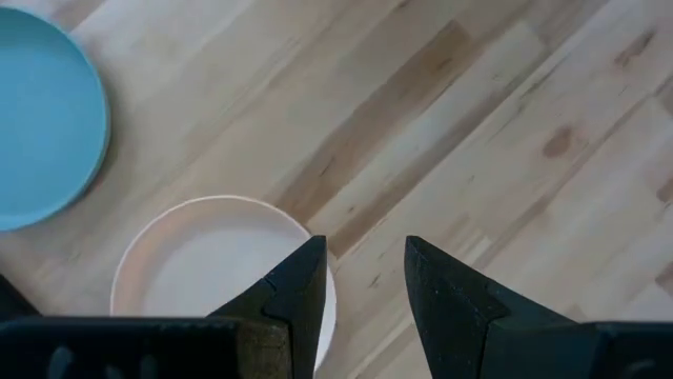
If we drive the gripper forward 4 inches, do the fingertips go past the point where they'd be even with the pale blue plate @ (55,127)? Return JSON.
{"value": false}
which way do i move the gripper sideways to get away from the pale blue plate @ (55,127)? Return JSON.
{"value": "right"}
Take the pale blue plate @ (55,127) as the reference point: in the frame, is the white plate @ (206,248) up or down from it? Return JSON.
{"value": "down"}
Toward which side of the frame must the pale blue plate @ (55,127) be moved to get to the white plate @ (206,248)? Say left or right. Return JSON.
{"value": "right"}
